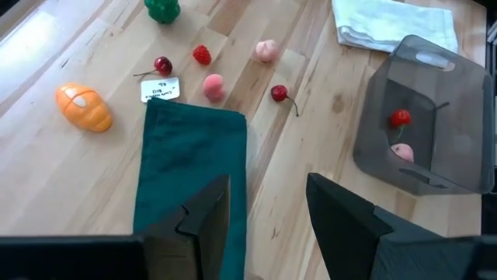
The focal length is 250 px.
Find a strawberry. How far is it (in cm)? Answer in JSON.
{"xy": [201, 54], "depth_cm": 35.3}
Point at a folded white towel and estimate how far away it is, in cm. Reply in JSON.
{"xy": [392, 22], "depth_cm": 46.2}
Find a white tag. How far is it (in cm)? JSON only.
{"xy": [159, 90], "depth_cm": 33.7}
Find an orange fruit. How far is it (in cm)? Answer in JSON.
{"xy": [84, 106], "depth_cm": 28.2}
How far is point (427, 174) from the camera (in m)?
0.286
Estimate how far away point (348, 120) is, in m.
0.380
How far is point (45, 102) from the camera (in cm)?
30.5
